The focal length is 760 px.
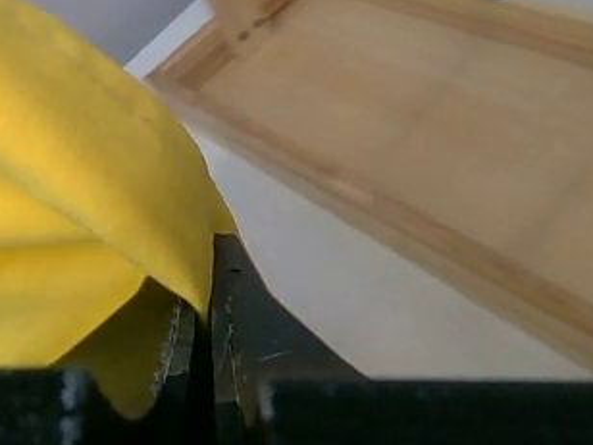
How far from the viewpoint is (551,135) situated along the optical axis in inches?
24.19

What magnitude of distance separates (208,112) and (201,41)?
0.091 meters

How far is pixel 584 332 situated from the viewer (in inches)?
19.79

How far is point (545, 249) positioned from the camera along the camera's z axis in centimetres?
55.6

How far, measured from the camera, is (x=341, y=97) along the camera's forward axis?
72.0 cm

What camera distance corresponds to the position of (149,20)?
0.992 m

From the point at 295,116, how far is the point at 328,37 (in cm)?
11.2

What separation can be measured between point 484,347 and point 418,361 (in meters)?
0.044

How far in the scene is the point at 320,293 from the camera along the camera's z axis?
23.57 inches

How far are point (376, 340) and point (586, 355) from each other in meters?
0.136

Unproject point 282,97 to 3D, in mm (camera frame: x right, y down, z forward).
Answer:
(-19, -126, 750)

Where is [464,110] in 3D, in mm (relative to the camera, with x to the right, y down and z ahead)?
(138, -97, 661)

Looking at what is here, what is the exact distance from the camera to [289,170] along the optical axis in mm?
670

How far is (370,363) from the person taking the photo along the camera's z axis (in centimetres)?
55.0

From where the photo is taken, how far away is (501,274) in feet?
1.816

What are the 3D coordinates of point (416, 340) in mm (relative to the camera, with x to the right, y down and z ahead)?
(79, 79, 549)
